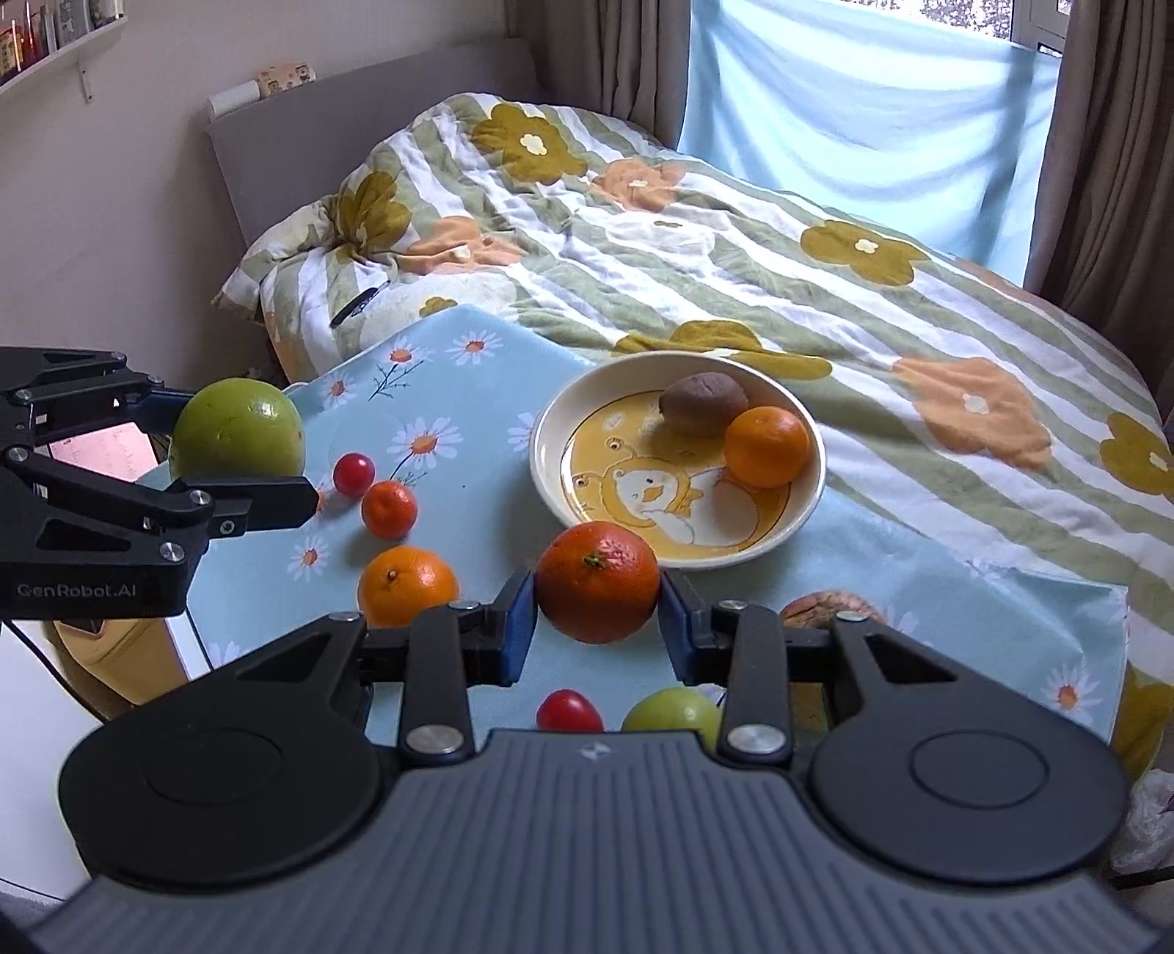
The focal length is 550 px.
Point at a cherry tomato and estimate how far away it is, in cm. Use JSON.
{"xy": [354, 474], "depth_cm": 36.7}
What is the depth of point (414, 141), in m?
1.124
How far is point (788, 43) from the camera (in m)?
1.135
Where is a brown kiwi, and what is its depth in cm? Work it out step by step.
Position in the image: (703, 402)
Edges: (677, 431), (728, 375)
Apparent span = √((728 - 677)² + (431 - 375)²) = 76 px
True span ≈ 5.6 cm
Depth = focal length × true span / apparent span = 550 × 5.6 / 76 = 40.5 cm
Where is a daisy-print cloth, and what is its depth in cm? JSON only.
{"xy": [455, 382], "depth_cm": 46.3}
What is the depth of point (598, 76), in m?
1.393
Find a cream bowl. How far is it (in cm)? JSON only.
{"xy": [543, 456], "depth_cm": 36.2}
